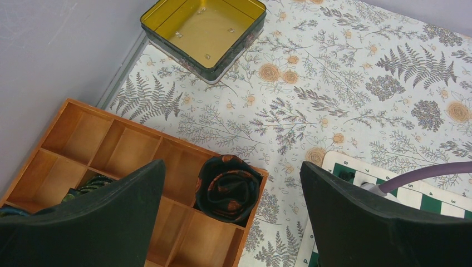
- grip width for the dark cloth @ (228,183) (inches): 3.4
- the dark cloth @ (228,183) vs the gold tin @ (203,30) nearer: dark cloth
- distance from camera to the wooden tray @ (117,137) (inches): 15.8
